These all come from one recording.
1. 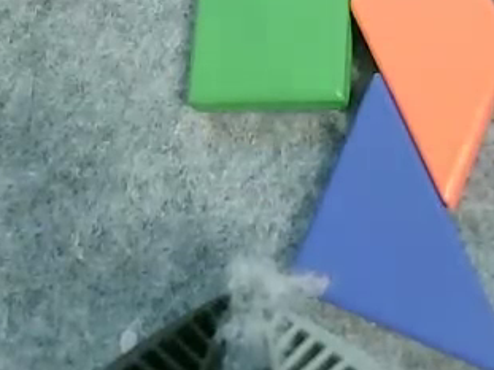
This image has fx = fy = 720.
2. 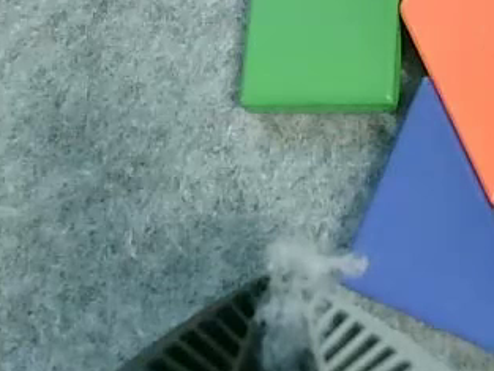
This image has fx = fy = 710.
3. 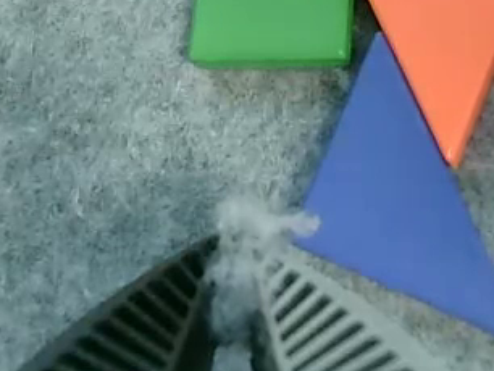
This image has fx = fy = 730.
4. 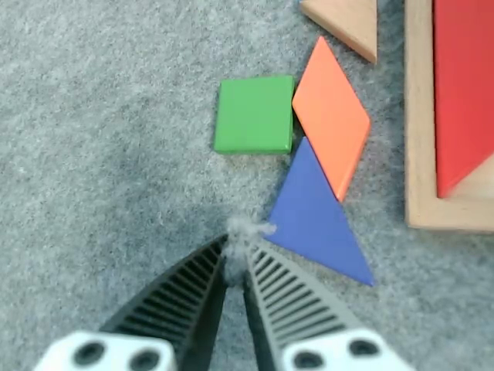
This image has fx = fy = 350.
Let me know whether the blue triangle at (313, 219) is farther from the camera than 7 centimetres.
yes
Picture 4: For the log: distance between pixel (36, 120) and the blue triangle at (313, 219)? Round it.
The straight-line distance between pixel (36, 120) and the blue triangle at (313, 219) is 19 centimetres.
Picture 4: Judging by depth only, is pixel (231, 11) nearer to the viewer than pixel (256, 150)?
no
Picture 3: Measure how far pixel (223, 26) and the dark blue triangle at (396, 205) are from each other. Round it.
Pixel (223, 26) and the dark blue triangle at (396, 205) are 6 centimetres apart.
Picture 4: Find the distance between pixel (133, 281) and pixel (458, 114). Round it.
Measured in 3D, the distance from pixel (133, 281) to pixel (458, 114) is 16 centimetres.
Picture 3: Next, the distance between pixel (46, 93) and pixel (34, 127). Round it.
Going straight from pixel (46, 93) to pixel (34, 127) covers 1 centimetre.
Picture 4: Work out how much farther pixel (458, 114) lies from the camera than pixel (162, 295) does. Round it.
Measured from the camera, pixel (458, 114) sits behind pixel (162, 295) by 3 centimetres.
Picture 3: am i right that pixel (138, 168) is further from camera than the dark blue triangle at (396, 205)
yes
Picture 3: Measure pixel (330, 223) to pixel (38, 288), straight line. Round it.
Taking depth into account, pixel (330, 223) and pixel (38, 288) are 8 centimetres apart.
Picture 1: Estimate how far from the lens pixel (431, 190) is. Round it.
The distance from the camera to pixel (431, 190) is 14 centimetres.
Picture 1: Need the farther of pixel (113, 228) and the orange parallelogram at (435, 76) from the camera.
Of pixel (113, 228) and the orange parallelogram at (435, 76), the one farther from the camera is pixel (113, 228).
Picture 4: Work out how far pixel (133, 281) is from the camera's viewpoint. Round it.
The camera is separated from pixel (133, 281) by 17 centimetres.
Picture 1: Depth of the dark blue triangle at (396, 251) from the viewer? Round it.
The camera is separated from the dark blue triangle at (396, 251) by 14 centimetres.
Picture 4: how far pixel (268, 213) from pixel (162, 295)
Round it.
The estimated distance from pixel (162, 295) to pixel (268, 213) is 7 centimetres.
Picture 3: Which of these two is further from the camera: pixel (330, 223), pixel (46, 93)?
Between pixel (330, 223) and pixel (46, 93), the object deeper in the scene is pixel (46, 93).
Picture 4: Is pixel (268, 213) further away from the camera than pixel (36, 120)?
no
